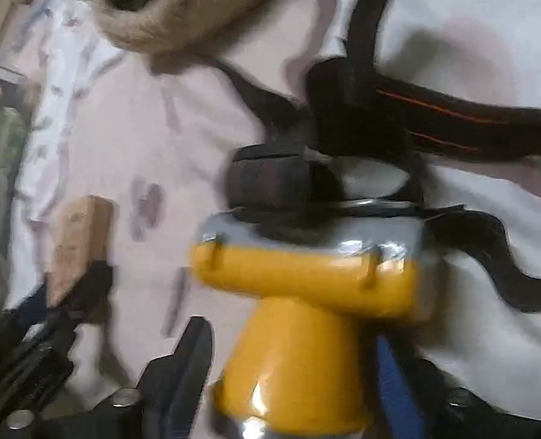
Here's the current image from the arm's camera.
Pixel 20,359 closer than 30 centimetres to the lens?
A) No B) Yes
B)

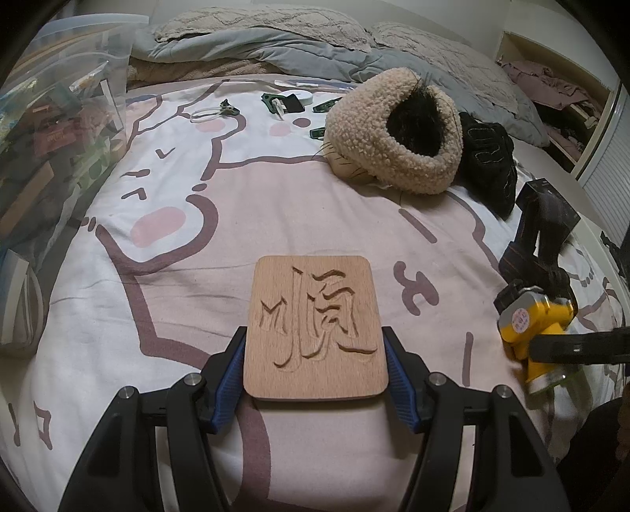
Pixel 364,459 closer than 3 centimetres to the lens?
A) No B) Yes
A)

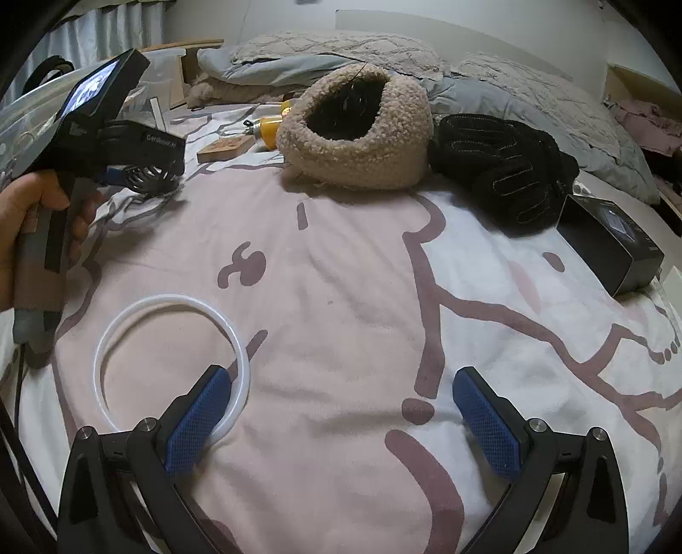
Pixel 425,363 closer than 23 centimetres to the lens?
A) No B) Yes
B)

